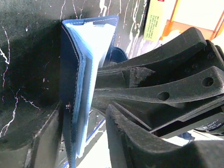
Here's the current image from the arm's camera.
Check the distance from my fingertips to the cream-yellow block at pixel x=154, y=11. Close to 12.3 inches.
